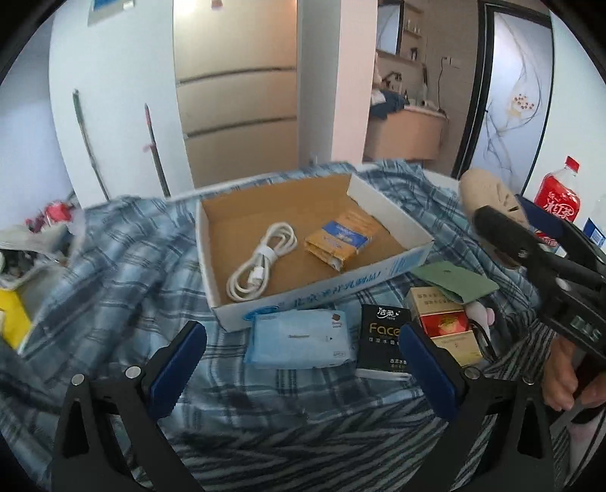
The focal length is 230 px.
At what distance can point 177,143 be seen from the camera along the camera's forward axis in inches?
46.86

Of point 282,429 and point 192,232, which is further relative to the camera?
point 192,232

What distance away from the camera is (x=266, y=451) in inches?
4.25

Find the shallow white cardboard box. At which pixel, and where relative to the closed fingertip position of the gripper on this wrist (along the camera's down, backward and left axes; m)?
(379,200), offset (-0.113, -0.180, -0.108)

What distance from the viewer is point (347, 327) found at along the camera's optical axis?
173 mm

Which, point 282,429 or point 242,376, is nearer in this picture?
point 282,429

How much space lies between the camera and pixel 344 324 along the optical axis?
0.174m

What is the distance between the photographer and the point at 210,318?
206 mm

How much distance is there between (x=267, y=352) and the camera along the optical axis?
160 mm

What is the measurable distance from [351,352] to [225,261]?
17.0 cm

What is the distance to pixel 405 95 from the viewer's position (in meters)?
1.524

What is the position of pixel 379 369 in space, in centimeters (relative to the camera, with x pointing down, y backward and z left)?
(8.7, -15.6, -5.8)

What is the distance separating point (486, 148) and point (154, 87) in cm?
240.8

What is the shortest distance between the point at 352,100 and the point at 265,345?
1320 millimetres

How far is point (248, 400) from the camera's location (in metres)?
0.147

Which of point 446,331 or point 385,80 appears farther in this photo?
point 385,80

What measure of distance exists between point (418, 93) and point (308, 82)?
3.555ft

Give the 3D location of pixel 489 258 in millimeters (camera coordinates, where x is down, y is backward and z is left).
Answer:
(4, -254, -268)
